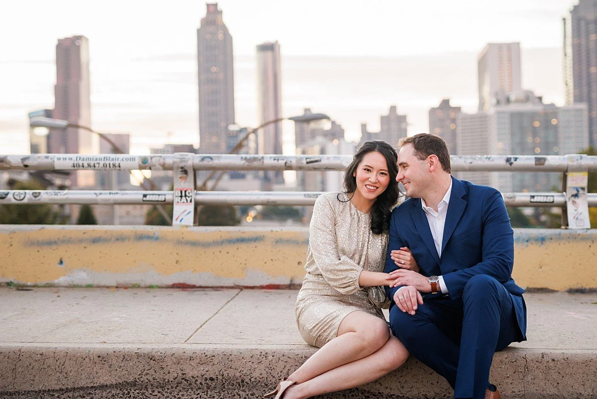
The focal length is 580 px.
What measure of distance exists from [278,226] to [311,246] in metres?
1.79

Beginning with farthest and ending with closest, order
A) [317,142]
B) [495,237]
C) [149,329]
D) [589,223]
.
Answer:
1. [317,142]
2. [589,223]
3. [149,329]
4. [495,237]

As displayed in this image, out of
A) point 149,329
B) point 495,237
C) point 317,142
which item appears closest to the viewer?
point 495,237

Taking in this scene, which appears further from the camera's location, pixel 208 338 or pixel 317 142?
pixel 317 142

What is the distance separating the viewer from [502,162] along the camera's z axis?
4.93m

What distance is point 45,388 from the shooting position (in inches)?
127

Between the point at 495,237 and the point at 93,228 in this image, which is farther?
the point at 93,228

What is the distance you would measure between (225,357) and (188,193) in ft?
7.55

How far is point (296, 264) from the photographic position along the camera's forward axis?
499cm

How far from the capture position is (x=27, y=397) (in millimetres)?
3236

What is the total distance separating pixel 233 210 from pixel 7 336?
65.3m

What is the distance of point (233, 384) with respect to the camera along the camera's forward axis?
10.4 feet

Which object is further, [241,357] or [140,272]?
[140,272]

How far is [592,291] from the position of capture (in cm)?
475

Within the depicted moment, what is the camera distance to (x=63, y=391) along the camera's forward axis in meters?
3.22

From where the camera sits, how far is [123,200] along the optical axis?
17.5 feet

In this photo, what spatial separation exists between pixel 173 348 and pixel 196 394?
0.92ft

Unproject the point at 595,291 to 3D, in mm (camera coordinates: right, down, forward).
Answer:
(2503, 773, 4747)

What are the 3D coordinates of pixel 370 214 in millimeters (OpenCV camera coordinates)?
(421, 90, 3344)

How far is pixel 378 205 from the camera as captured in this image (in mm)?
3343

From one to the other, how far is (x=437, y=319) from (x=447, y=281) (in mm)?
211

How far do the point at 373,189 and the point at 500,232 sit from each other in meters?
0.72

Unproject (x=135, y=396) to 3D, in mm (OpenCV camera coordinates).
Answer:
(-898, 1086, 3191)
